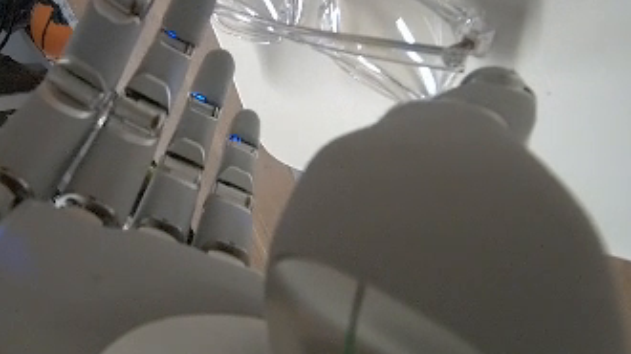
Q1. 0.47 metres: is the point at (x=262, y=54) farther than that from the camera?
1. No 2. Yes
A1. 1

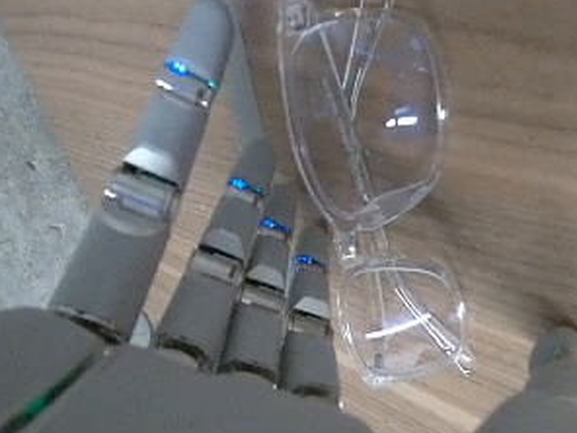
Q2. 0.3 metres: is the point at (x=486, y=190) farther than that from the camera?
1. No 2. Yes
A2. 1

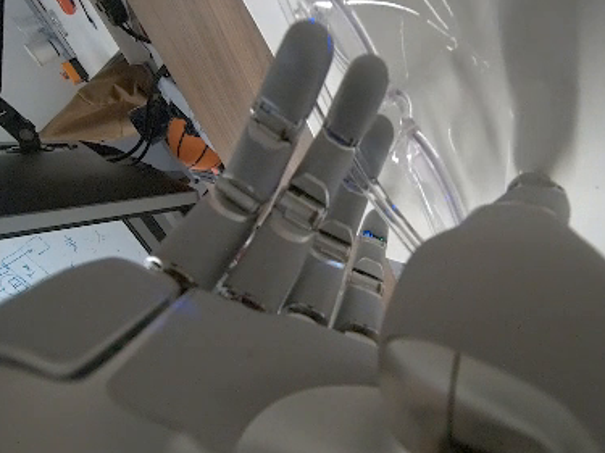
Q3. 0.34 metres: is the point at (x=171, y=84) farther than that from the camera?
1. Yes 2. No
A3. 1

